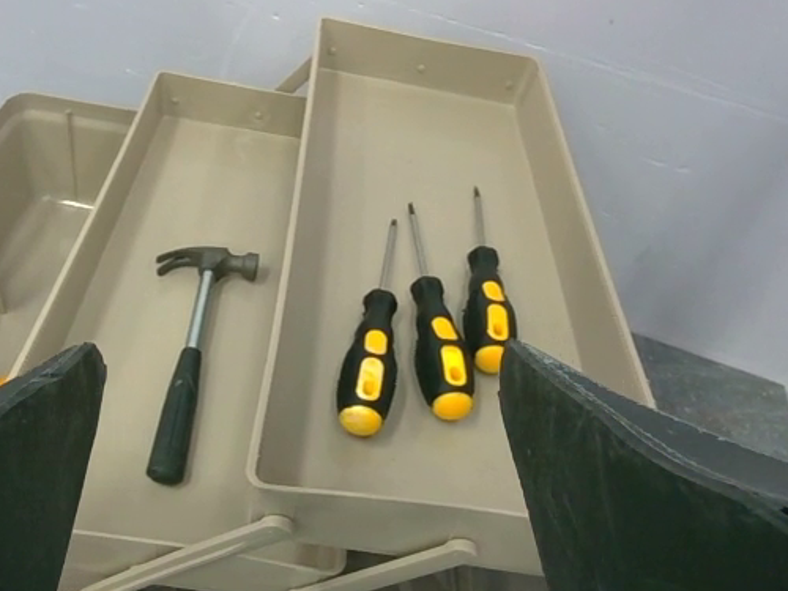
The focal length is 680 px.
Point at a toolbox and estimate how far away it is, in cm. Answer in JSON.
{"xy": [423, 89], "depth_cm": 52.9}
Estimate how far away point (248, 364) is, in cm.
39.8
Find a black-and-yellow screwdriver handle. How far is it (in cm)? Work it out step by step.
Position in the image: (366, 380)
Endpoints: (346, 356), (396, 369)
Size in the image = √((396 - 346)² + (369 - 356)²) = 52 px
Physical size ≈ 2.3 cm
Distance = focal length · physical size / size in the image = 680 · 2.3 / 52 = 30.1 cm
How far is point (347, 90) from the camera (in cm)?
51.1
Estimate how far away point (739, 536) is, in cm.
6.6
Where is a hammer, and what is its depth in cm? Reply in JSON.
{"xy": [213, 260], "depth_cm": 43.6}
